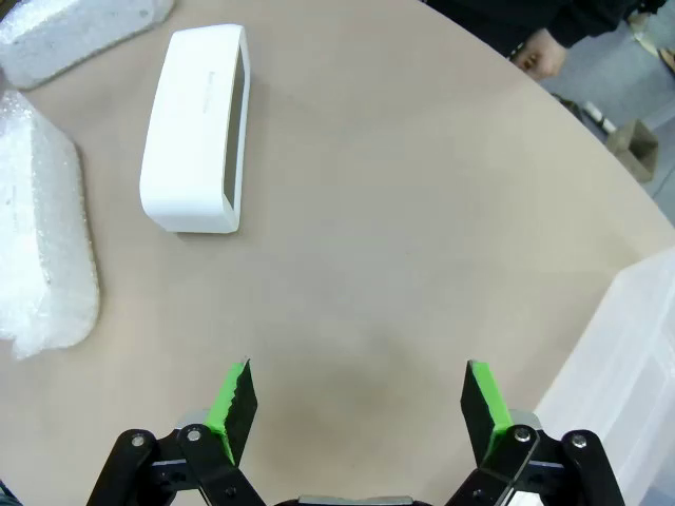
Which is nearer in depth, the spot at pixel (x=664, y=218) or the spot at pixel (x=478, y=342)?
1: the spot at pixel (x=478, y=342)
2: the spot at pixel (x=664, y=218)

1

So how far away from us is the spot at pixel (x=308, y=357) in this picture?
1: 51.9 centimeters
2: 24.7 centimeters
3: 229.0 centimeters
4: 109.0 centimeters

2

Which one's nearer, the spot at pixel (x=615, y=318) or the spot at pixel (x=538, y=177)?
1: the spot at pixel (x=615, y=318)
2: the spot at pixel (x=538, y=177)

1

